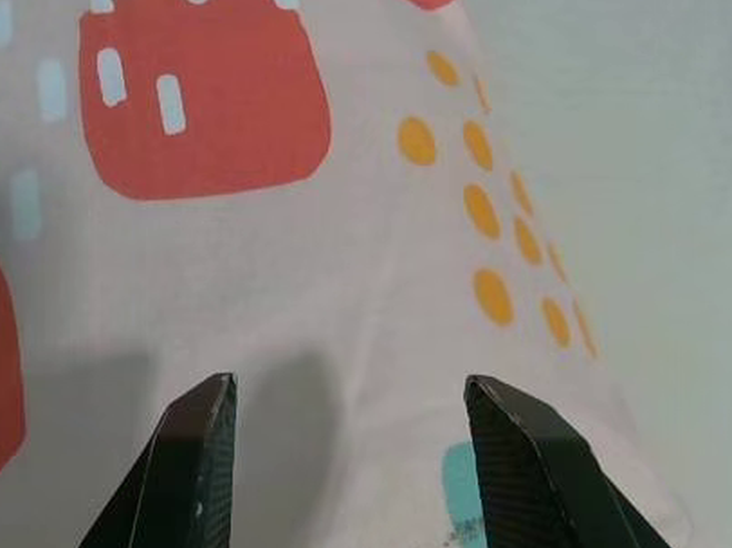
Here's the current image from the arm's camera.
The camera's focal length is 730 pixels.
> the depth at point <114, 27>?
201 millimetres
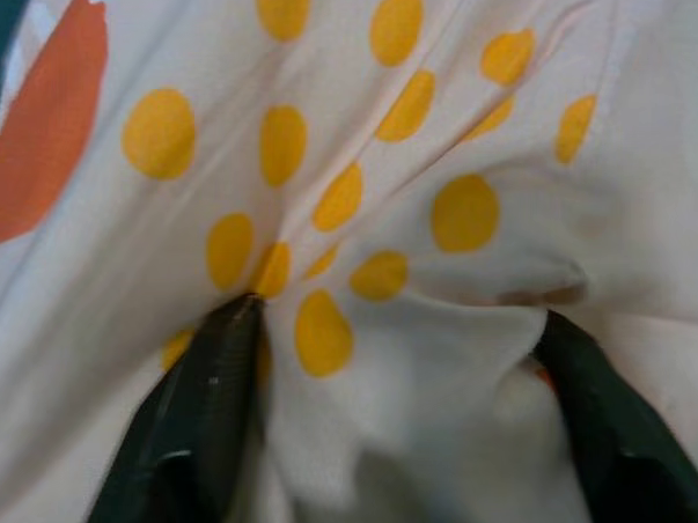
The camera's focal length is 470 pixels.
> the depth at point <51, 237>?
71 millimetres
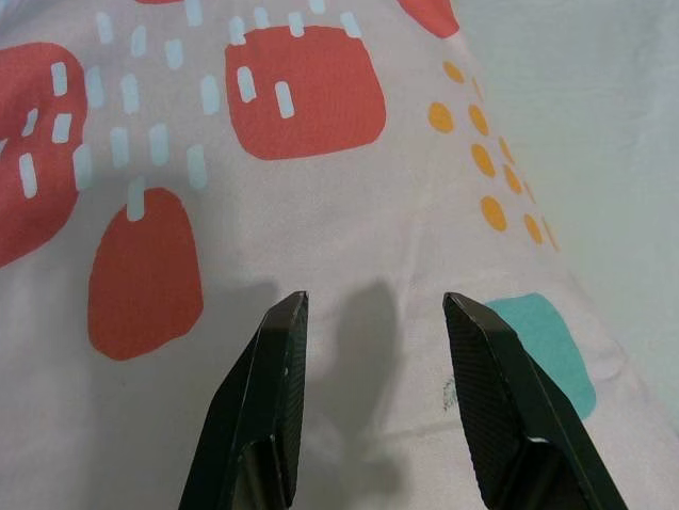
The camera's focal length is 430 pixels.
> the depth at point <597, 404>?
168 millimetres
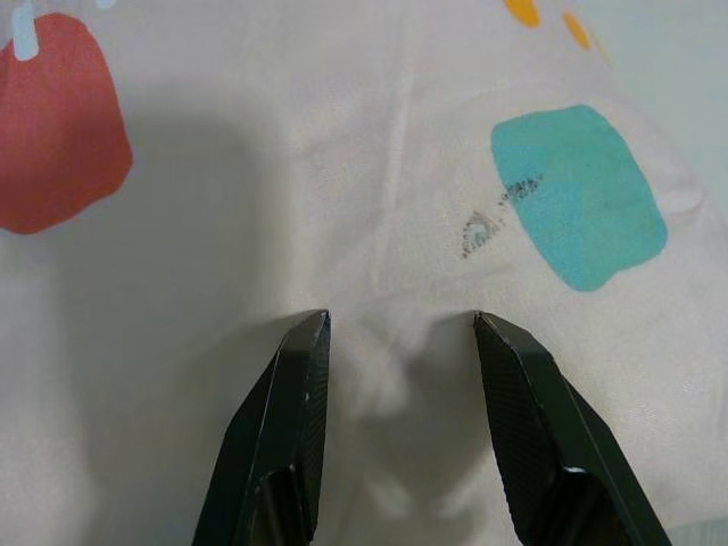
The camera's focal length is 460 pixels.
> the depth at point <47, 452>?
104 millimetres
